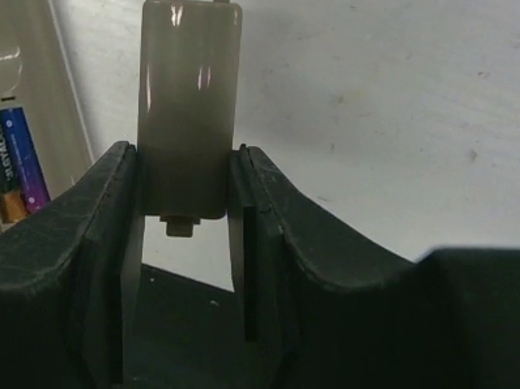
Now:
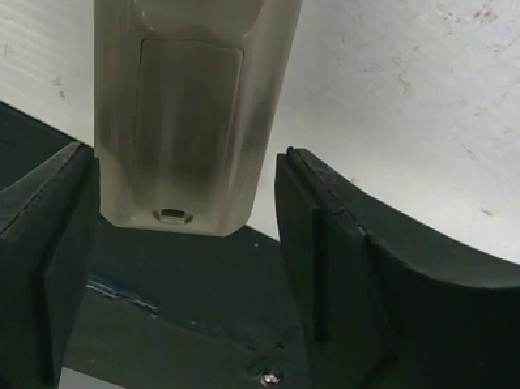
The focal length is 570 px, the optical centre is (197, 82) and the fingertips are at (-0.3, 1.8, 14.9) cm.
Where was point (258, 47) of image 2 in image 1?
[32, 92]
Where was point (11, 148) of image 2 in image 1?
out of view
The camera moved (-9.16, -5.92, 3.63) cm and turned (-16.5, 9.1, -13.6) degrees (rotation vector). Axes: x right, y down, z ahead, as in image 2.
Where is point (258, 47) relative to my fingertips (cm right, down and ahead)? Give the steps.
Same point in image 1: (32, 92)
Lens distortion: small
With the camera's turn undone = (32, 92) rotated by (16.5, -9.1, 13.6) degrees = (-59, -136)
Shift in x = -59 - 258 = -317 px
Pixels from centre = -59 - 197 = -256 px
Depth = (focal length × move right - pixels from centre × move ahead) / shift = (570 × (-9.16) - (-256) × 3.63) / (-317) = (-5221.2 - (-929.28)) / (-317) = -4291.92 / (-317) = 13.5 cm
Right of the camera = (x - centre x) × depth / focal length = (258 - 197) × 13.5 / 570 = 1.4 cm
Down from the camera = (y - centre y) × depth / focal length = (47 - 82) × 13.5 / 570 = -0.8 cm
Offset = (right, down, depth) - fingertips = (1.4, -0.8, 13.5) - (-0.3, 1.8, 14.9) = (1.7, -2.6, -1.4) cm
Between the fingers? no
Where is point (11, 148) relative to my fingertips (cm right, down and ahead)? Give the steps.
Same point in image 1: out of view, so can't triangulate
Depth by eye ≈ 18.6 cm
Right of the camera = (x - centre x) × depth / focal length = (11 - 197) × 18.6 / 570 = -6.1 cm
Down from the camera = (y - centre y) × depth / focal length = (148 - 82) × 18.6 / 570 = 2.2 cm
Offset = (right, down, depth) - fingertips = (-6.1, 2.2, 18.6) - (-0.3, 1.8, 14.9) = (-5.8, 0.4, 3.7) cm
Between the fingers? no
